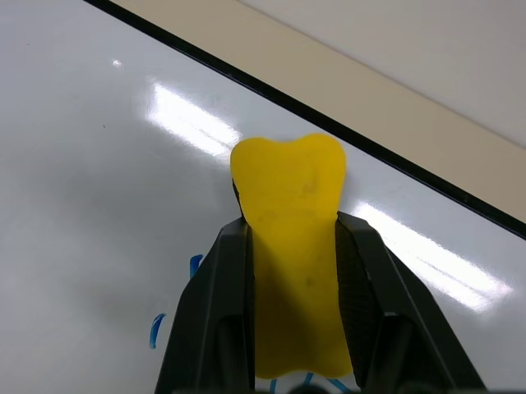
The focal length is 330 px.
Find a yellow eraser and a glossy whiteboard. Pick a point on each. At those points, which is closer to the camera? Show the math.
Yellow eraser: at (292, 237), depth ≈ 9.2 cm
Glossy whiteboard: at (98, 164), depth ≈ 11.7 cm
Depths: 9.2 < 11.7
Closer to the camera: yellow eraser
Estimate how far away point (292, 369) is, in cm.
9.1
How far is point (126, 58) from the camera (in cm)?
12.1
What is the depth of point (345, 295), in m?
0.082
